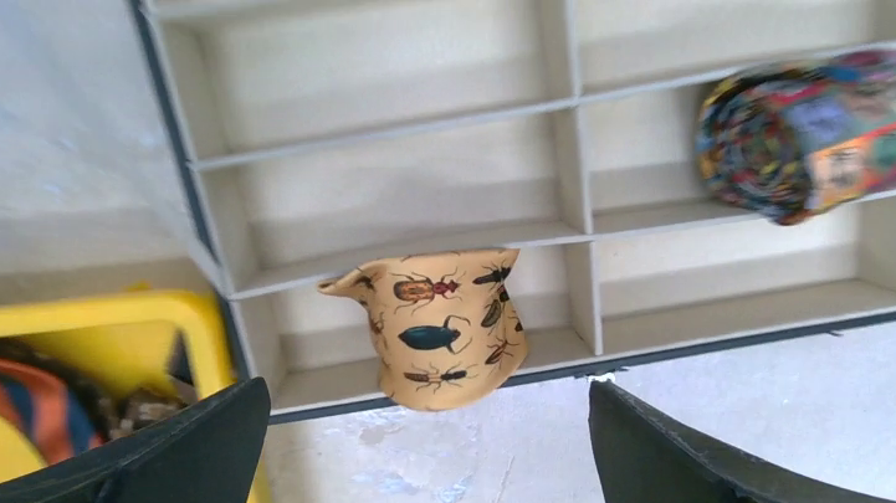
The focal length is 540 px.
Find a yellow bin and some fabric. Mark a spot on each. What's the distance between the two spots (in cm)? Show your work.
Yellow bin: at (103, 322), depth ~ 22.4 cm
Fabric: at (817, 129), depth ~ 20.3 cm
Difference across the image ~ 29.6 cm
Depth difference = 22.4 - 20.3 = 2.1 cm
Distance = sqrt(difference across the image**2 + depth difference**2) = sqrt(29.6**2 + 2.1**2) = 29.7 cm
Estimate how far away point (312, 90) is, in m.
0.257
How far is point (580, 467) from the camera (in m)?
0.331
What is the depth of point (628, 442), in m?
0.113
